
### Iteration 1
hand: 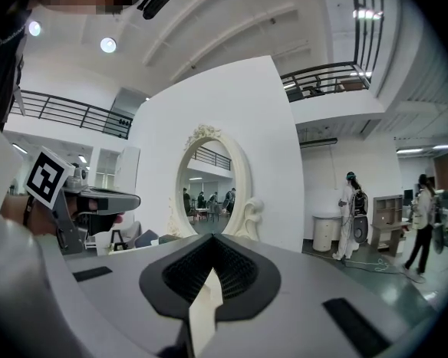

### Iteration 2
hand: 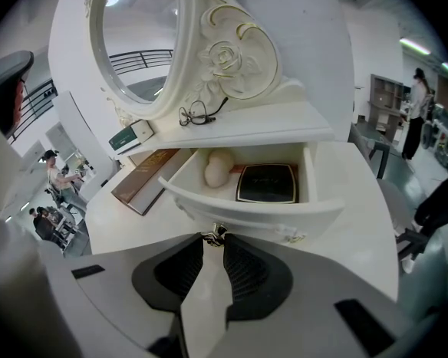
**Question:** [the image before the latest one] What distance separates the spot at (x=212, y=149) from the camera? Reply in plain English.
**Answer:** The camera sees the spot at (x=212, y=149) at a depth of 64.3 centimeters.

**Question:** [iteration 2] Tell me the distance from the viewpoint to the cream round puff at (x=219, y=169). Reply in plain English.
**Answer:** Looking through the camera, the cream round puff at (x=219, y=169) is about 19.1 centimeters away.

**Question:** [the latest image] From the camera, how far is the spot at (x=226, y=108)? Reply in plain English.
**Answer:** The spot at (x=226, y=108) appears at a camera distance of 22.6 centimeters.

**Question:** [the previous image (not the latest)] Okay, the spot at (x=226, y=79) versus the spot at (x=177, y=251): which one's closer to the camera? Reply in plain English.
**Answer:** From the camera's viewpoint, the closer of the spot at (x=226, y=79) and the spot at (x=177, y=251) is the spot at (x=177, y=251).

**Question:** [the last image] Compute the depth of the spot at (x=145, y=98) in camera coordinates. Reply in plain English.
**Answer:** The spot at (x=145, y=98) has a depth from the camera of 31.9 centimeters.

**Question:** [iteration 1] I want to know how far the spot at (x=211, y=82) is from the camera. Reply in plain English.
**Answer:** The camera is separated from the spot at (x=211, y=82) by 72.5 centimeters.

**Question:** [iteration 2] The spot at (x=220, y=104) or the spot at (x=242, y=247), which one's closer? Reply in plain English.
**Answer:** Of the two, the spot at (x=242, y=247) and the spot at (x=220, y=104), the one nearest the camera is the spot at (x=242, y=247).

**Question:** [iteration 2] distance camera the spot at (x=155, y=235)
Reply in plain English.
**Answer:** The spot at (x=155, y=235) lies at roughly 16.9 centimeters from the camera.

